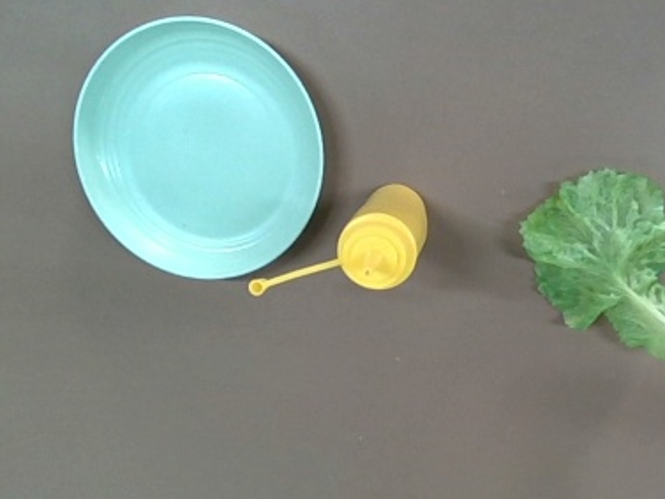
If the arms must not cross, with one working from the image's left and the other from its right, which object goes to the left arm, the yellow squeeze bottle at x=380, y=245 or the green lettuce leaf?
the yellow squeeze bottle
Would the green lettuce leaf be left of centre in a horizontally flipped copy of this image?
yes
